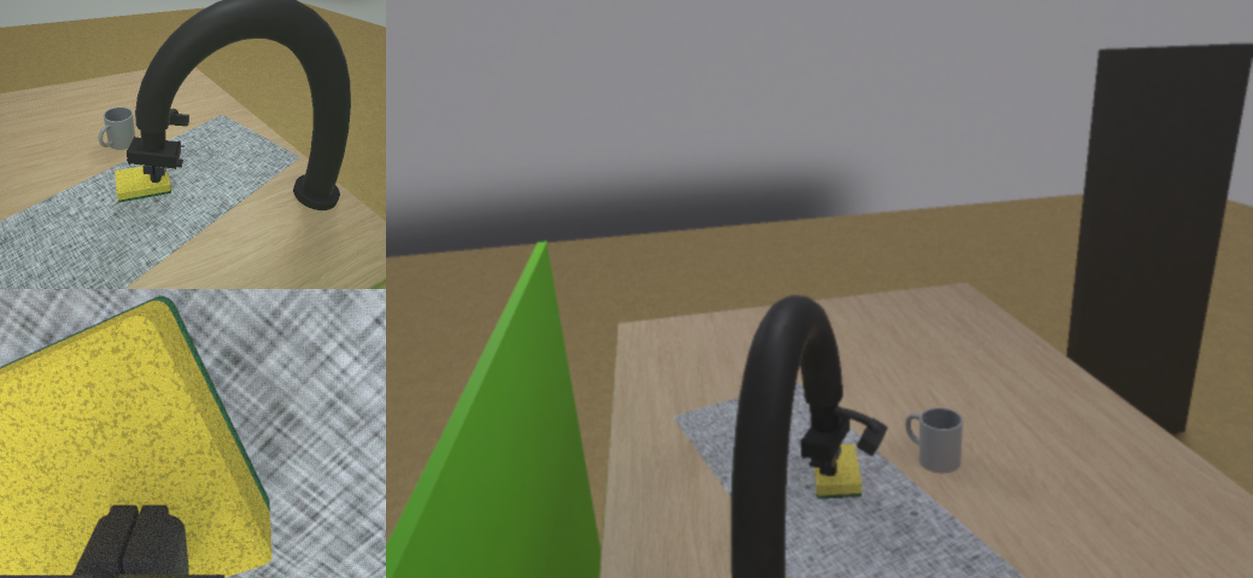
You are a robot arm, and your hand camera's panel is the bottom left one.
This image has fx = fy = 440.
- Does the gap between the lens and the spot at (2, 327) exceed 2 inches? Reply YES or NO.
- YES.
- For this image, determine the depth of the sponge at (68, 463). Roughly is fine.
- Depth: 11 centimeters.
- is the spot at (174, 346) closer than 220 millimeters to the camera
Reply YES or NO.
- YES.
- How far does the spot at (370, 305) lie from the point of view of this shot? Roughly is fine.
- Close to 11 centimeters.
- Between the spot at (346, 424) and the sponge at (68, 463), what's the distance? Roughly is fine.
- They're about 8 centimeters apart.
